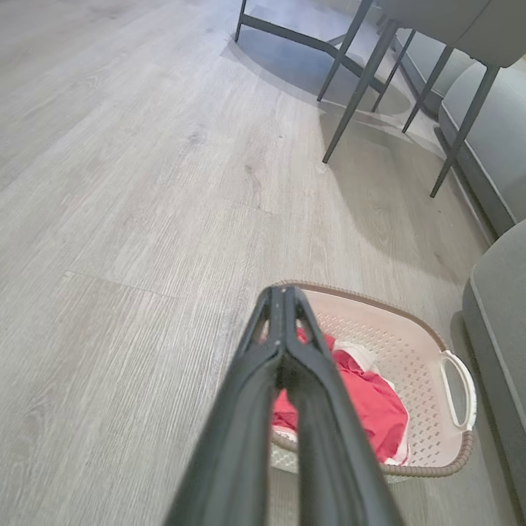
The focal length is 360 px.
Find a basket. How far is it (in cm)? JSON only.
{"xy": [364, 322], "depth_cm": 56.3}
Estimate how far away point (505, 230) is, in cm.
102.3
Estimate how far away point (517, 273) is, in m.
0.61
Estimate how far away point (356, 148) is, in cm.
124.3
